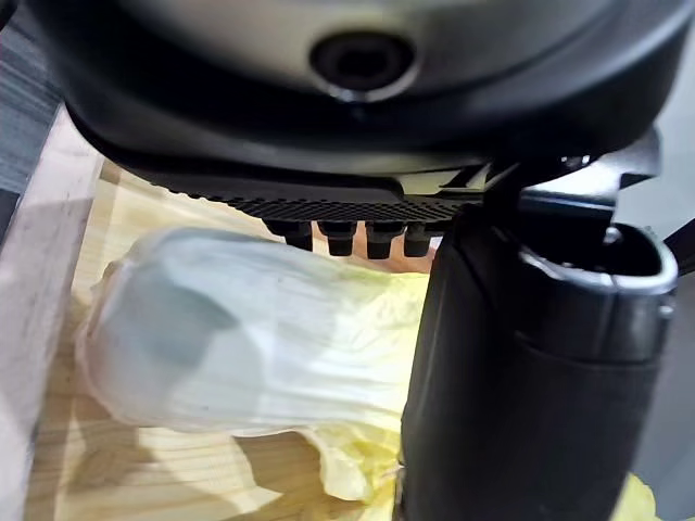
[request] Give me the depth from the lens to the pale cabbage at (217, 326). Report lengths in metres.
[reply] Its depth is about 0.108 m.
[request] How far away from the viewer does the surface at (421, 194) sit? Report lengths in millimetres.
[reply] It's roughly 64 mm from the lens.
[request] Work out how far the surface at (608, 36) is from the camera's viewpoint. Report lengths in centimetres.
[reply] About 3.7 cm from the camera.
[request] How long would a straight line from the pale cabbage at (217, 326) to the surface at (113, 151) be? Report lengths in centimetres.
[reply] Best guess: 6.6 cm.
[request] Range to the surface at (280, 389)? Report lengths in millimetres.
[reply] It's 117 mm away.
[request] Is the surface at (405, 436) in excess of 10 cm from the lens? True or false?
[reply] False
